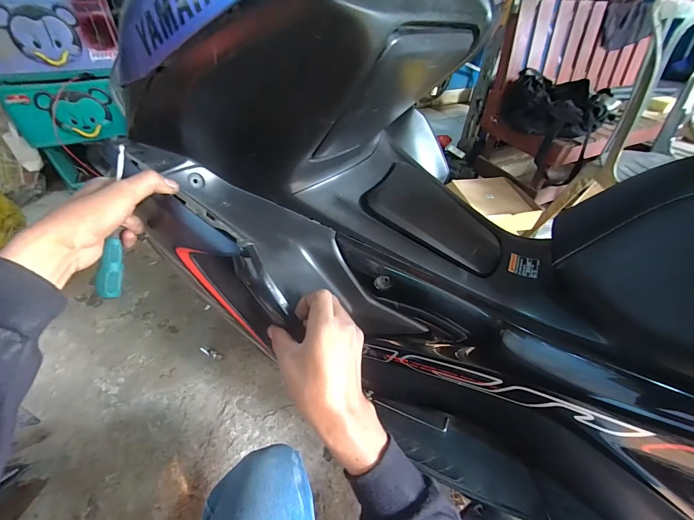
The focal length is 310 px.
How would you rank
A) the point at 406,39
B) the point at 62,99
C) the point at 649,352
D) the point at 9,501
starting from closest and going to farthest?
the point at 406,39
the point at 649,352
the point at 9,501
the point at 62,99

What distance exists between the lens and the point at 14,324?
22.9 cm

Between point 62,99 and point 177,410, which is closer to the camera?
point 177,410

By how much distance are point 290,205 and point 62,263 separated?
0.226 meters

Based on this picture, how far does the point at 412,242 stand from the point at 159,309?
0.967 meters

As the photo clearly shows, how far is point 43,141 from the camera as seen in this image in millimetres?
1066

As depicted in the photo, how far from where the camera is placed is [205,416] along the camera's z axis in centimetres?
81.3

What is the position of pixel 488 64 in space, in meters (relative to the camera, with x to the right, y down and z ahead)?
(0.584, -0.812, 1.282)

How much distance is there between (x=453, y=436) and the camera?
55.3 centimetres

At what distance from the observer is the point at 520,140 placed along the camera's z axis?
3.968 ft

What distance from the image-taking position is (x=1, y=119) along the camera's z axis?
1056 mm

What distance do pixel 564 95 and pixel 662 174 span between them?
1.032 m

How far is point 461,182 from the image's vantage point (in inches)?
50.75

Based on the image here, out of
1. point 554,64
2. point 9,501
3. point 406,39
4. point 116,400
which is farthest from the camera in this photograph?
point 554,64

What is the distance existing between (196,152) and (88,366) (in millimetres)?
892

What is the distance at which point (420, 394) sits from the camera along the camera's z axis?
2.019ft

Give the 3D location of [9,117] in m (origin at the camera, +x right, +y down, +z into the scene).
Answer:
(-1.126, -0.476, 1.031)

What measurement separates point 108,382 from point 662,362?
114.7 centimetres

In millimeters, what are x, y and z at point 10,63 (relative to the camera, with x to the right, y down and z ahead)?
(-1044, -609, 959)

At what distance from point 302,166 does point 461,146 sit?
53.53 inches

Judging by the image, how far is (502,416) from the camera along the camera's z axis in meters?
0.530

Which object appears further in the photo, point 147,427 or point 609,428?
point 147,427
